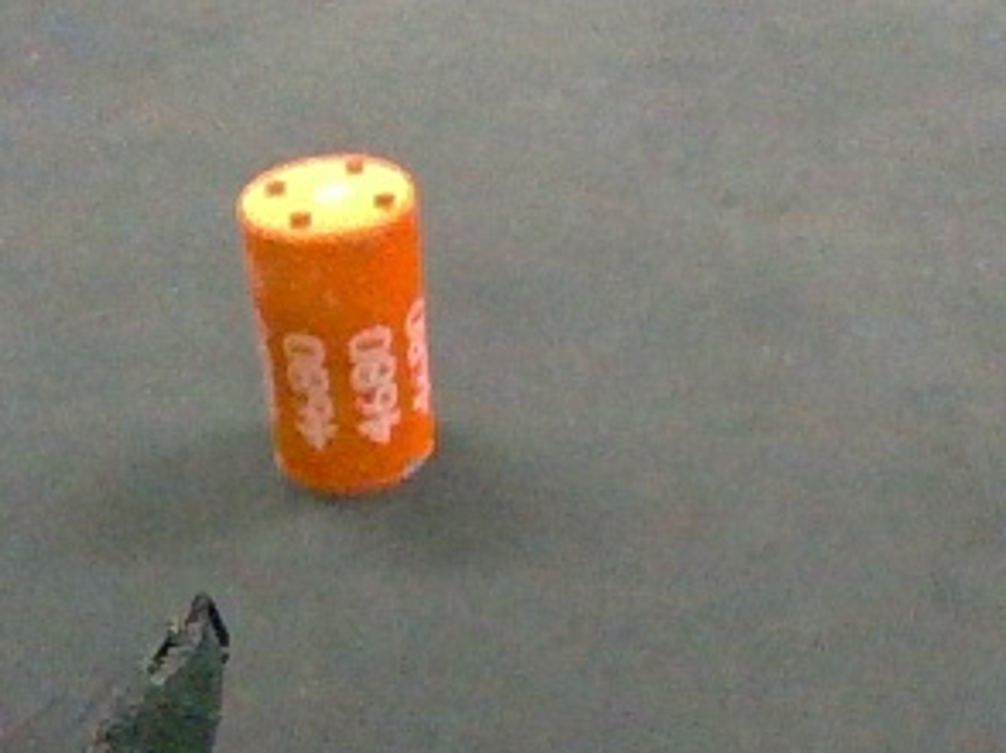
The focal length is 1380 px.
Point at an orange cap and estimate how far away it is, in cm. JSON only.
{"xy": [340, 326], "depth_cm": 34.7}
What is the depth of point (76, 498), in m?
0.374
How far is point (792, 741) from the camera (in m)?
0.308
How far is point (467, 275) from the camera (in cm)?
49.0
